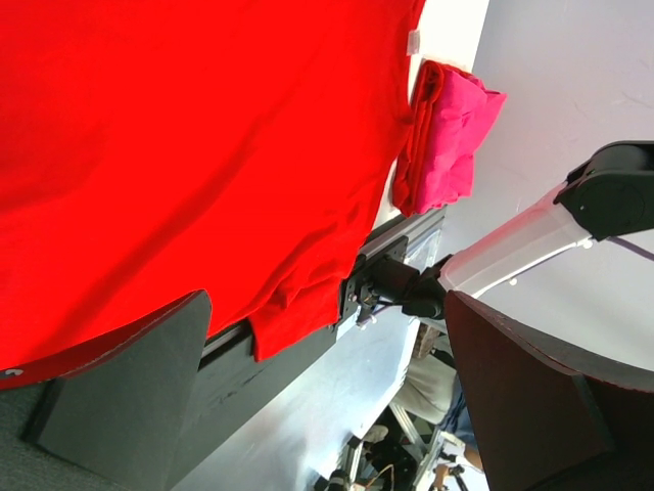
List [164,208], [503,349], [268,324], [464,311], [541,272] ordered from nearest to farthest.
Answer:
[503,349] → [464,311] → [164,208] → [268,324] → [541,272]

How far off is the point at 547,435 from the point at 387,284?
529 millimetres

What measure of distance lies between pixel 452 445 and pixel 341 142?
3.505 m

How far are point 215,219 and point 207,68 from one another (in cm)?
11.0

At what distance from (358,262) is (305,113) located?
274 mm

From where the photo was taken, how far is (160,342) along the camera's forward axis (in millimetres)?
107

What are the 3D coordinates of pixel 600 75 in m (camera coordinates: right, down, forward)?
(0.434, -0.283, 0.635)

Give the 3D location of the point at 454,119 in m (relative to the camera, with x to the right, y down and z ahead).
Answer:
(0.174, -0.185, 0.557)

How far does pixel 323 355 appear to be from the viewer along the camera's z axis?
59.5 cm

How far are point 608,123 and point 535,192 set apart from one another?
0.158 meters

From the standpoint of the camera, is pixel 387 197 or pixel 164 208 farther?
pixel 387 197

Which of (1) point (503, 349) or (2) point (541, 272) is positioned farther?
(2) point (541, 272)

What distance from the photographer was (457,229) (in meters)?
0.868

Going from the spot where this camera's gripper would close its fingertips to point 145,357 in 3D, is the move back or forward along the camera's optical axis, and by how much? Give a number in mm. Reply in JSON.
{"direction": "back", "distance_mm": 51}

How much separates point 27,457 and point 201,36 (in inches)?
9.93

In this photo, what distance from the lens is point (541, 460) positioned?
0.082 meters

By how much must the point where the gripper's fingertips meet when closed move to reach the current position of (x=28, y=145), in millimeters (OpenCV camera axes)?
(-147, -69, 45)

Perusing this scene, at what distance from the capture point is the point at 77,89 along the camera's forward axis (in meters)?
0.204

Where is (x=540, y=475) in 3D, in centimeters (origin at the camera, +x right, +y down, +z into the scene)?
(4.4, 4.6, 8.2)

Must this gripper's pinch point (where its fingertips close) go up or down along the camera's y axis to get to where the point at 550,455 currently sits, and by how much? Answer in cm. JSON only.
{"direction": "down", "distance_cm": 2.3}

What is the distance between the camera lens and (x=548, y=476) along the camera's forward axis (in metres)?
0.079

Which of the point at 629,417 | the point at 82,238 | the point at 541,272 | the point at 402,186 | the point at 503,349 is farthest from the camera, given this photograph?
the point at 541,272

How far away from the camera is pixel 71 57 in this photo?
0.197 meters

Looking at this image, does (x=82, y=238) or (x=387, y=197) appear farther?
(x=387, y=197)

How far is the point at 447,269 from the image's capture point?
1.774 feet

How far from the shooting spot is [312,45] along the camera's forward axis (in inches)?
13.15

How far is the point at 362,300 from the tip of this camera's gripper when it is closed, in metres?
0.464
